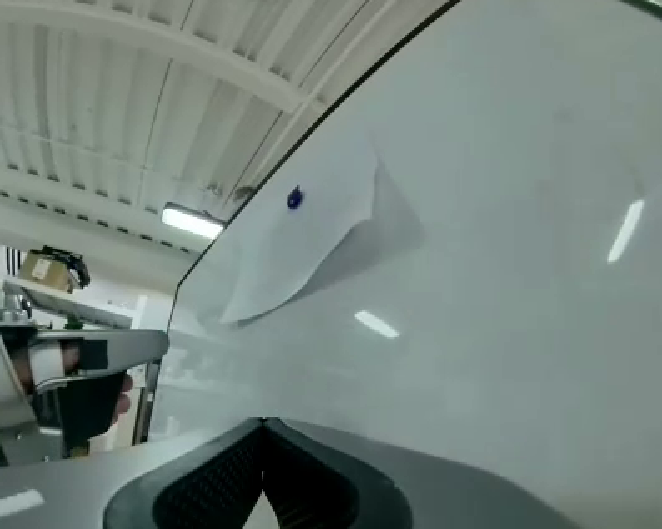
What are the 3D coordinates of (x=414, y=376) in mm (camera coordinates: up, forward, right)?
(-74, 165, 59)

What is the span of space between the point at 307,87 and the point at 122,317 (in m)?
2.018

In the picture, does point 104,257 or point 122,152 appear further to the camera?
point 104,257

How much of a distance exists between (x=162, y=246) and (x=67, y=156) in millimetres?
1333

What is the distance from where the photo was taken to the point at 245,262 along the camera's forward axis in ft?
1.417

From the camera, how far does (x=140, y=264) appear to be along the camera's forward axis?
213.2 centimetres

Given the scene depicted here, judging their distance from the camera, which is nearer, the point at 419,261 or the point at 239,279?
the point at 419,261

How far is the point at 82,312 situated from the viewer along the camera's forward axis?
4.297 feet

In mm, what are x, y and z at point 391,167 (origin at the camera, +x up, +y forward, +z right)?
(98, 259, 63)

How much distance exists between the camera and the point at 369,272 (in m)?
0.230

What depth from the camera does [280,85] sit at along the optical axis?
1.273m

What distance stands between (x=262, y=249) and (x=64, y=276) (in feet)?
6.543

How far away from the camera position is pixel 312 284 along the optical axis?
0.279 m

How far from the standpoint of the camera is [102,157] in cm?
141.1

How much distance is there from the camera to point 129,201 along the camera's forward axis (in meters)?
1.835

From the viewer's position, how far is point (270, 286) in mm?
339

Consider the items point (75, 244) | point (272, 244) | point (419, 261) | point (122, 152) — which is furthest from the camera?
point (75, 244)

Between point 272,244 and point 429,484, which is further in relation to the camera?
point 272,244

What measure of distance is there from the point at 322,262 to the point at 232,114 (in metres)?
1.649

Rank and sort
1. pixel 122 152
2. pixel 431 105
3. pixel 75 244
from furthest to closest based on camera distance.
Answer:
pixel 75 244 > pixel 122 152 > pixel 431 105

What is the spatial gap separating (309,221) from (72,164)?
2.438m

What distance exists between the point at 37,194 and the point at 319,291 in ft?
9.685

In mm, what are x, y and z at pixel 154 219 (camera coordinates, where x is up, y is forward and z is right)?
(480, 2014, -1646)
